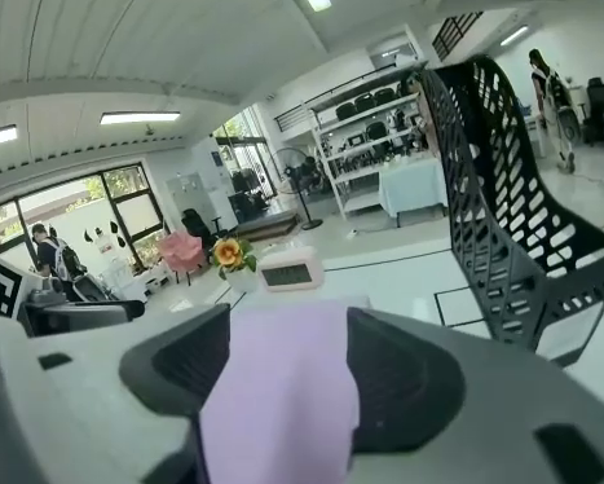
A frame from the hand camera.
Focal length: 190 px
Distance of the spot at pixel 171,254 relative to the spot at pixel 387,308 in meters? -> 3.48 m
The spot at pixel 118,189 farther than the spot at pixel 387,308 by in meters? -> 2.54 m
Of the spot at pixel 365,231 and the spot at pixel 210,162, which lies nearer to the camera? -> The spot at pixel 365,231
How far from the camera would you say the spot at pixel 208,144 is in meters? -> 4.65 m
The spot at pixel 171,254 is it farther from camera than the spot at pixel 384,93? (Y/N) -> Y
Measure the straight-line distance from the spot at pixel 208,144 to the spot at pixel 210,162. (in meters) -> 0.57 m
